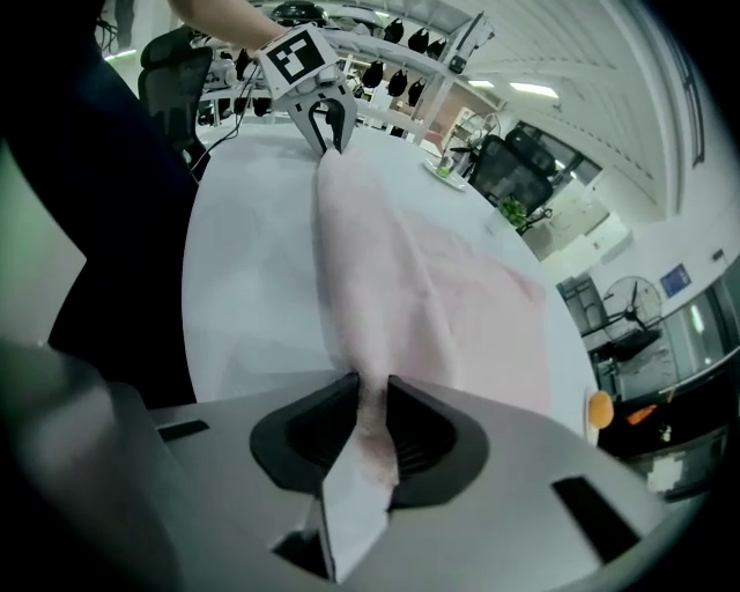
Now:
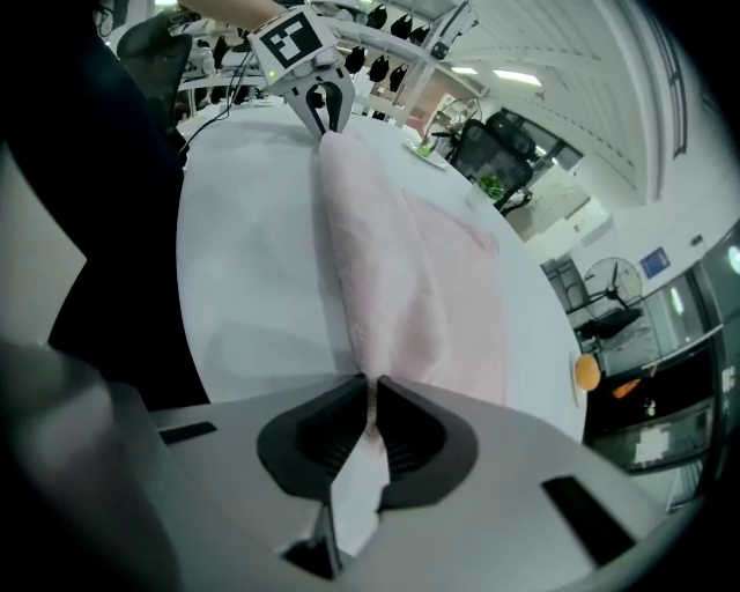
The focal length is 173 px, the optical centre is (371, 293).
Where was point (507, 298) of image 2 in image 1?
[522, 337]
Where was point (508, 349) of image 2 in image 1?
[517, 396]
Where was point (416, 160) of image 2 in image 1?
[434, 180]
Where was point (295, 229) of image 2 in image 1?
[297, 265]
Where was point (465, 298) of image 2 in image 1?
[477, 343]
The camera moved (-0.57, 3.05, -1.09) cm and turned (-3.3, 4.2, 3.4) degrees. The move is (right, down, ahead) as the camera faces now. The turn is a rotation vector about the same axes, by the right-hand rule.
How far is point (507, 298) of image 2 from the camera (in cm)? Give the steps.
In image 1: (522, 337)
Lens distortion: too large to triangulate
Estimated depth ~ 22.7 cm
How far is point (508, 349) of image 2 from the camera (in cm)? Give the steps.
In image 1: (517, 396)
Lens distortion: too large to triangulate
Estimated depth ~ 18.1 cm
